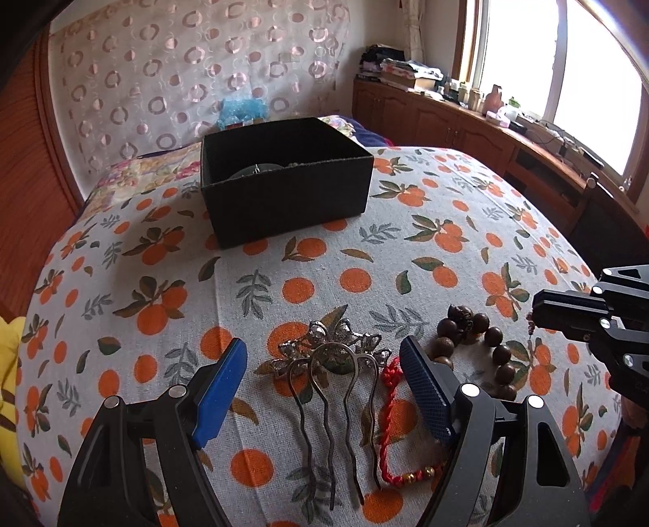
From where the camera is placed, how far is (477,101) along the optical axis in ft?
3.49

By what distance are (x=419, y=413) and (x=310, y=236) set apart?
14.5 centimetres

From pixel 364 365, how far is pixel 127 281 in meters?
0.19

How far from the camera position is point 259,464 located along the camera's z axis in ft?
0.31

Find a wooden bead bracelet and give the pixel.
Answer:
(475, 344)

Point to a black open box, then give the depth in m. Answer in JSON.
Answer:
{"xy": [283, 195], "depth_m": 0.167}

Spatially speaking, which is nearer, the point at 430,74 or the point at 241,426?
the point at 241,426

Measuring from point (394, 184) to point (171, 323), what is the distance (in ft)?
0.82

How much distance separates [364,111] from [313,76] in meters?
0.53

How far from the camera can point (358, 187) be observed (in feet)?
0.62

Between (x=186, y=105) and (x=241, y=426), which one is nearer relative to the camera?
(x=241, y=426)

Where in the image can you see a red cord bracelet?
(387,425)

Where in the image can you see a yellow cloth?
(7,385)

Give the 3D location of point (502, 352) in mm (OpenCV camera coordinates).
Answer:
(111, 48, 122)

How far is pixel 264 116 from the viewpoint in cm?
158.0

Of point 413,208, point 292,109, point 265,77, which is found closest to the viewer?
point 413,208

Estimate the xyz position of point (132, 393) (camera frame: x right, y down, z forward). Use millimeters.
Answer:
(-116, 71, 105)

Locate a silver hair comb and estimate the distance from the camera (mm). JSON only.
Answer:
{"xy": [318, 332], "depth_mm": 126}

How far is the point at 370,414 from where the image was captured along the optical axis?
0.370 ft

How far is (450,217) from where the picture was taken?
224 millimetres

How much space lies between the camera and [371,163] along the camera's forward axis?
17.5 cm

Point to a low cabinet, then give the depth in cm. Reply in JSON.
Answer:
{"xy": [466, 122], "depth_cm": 100.8}

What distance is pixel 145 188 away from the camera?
80.7cm
